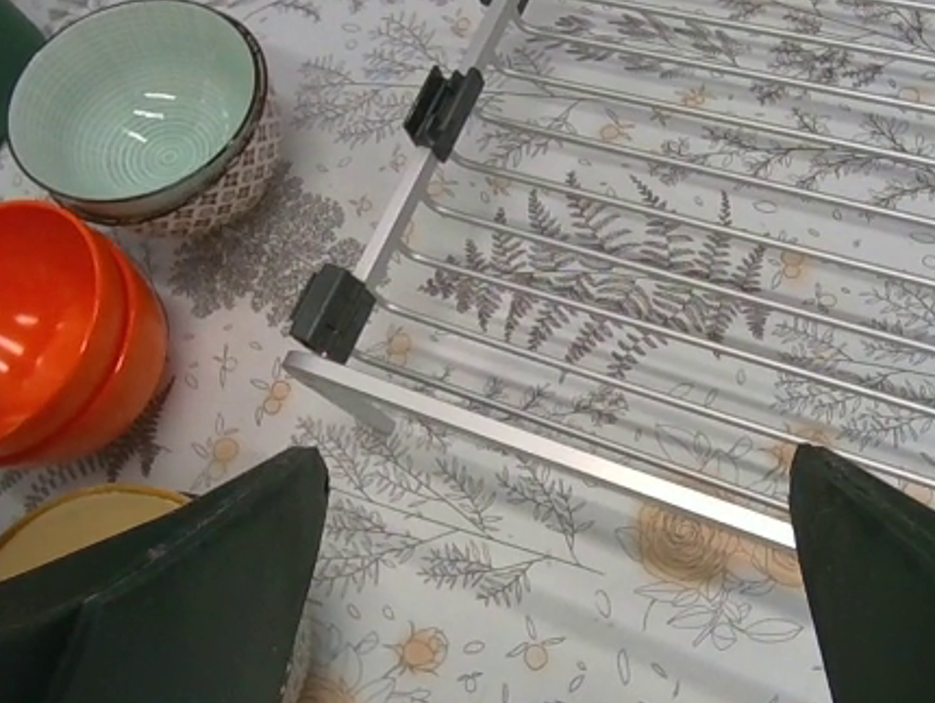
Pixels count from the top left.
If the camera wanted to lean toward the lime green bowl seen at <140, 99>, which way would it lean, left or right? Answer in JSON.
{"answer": "left"}
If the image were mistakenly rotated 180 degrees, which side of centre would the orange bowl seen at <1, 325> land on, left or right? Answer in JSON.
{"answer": "right"}
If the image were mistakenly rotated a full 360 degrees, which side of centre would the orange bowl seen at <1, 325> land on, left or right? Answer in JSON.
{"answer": "left"}
